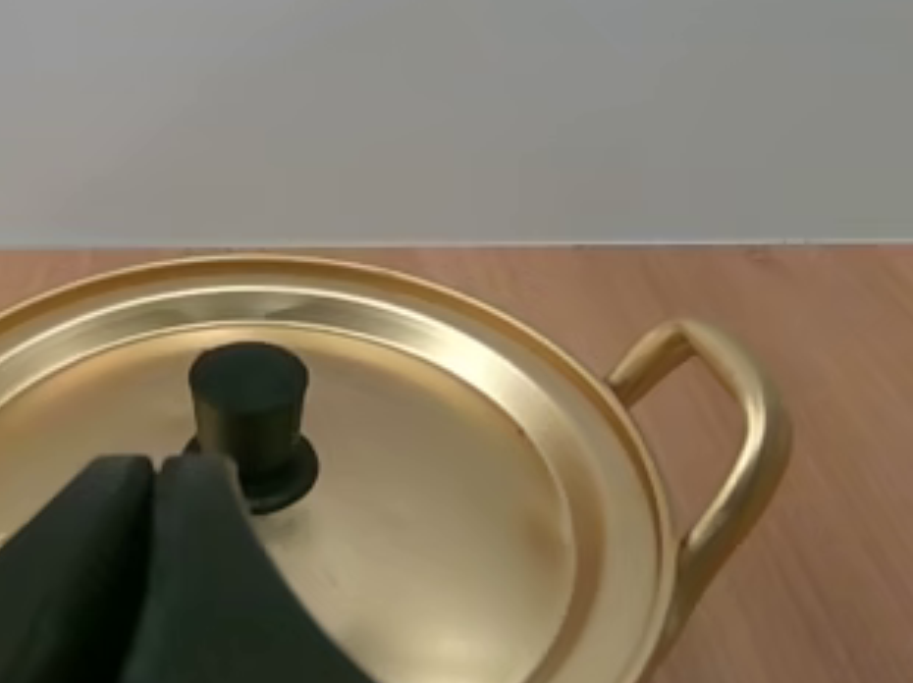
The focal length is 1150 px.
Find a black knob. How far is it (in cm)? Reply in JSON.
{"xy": [248, 384], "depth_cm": 21.6}
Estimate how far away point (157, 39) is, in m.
0.408
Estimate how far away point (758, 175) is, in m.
0.441
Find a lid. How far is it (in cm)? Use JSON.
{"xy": [457, 507], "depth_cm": 22.7}
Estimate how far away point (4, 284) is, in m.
0.422
